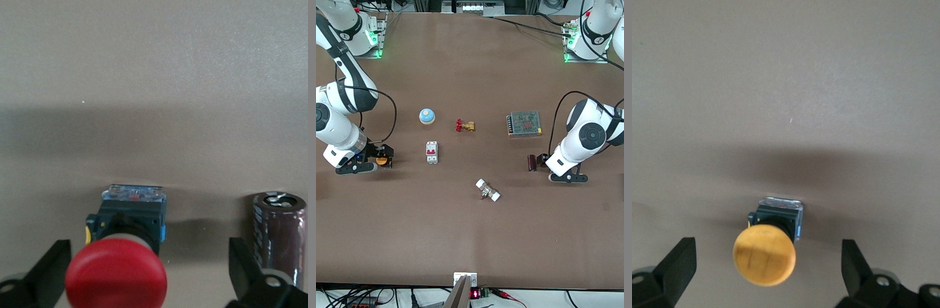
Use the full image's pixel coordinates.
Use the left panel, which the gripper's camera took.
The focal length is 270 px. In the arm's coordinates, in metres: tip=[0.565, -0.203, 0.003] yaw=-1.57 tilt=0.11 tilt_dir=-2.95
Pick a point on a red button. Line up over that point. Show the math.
Red button: pixel (116, 277)
Going straight down, the gripper lands at: (152, 230)
Gap right in the picture ≈ -0.010 m
Gap up in the picture ≈ 0.024 m, after correcting for the viewing angle (in raw pixels, the point is below the landing spot)
Picture right, in the arm's axes = (cos(yaw), sin(yaw)) = (cos(-1.57), sin(-1.57)) = (0.001, -1.000)
Picture up, in the arm's axes = (-sin(yaw), cos(yaw)) = (1.000, 0.001)
Move = gap right × picture right + gap up × picture up = -0.010 × (0.001, -1.000) + 0.024 × (1.000, 0.001) = (0.024, 0.010) m
Goal = tip + move = (0.565, -0.203) + (0.024, 0.010) = (0.589, -0.193) m
Length of the move = √(0.024² + 0.010²) = 0.026 m
Lined up before moving (within 0.02 m)? 0.026 ≥ 0.02, so no
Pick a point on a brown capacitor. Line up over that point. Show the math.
Brown capacitor: pixel (278, 235)
Going straight down, the gripper lands at: (152, 230)
Gap right in the picture ≈ 0.076 m
Gap up in the picture ≈ 0.006 m
Picture right, in the arm's axes = (cos(yaw), sin(yaw)) = (cos(-1.57), sin(-1.57)) = (0.001, -1.000)
Picture up, in the arm's axes = (-sin(yaw), cos(yaw)) = (1.000, 0.001)
Move = gap right × picture right + gap up × picture up = 0.076 × (0.001, -1.000) + 0.006 × (1.000, 0.001) = (0.006, -0.076) m
Goal = tip + move = (0.565, -0.203) + (0.006, -0.076) = (0.571, -0.279) m
Length of the move = √(0.006² + (-0.076)²) = 0.076 m
Lined up before moving (within 0.02 m)? 0.076 ≥ 0.02, so no
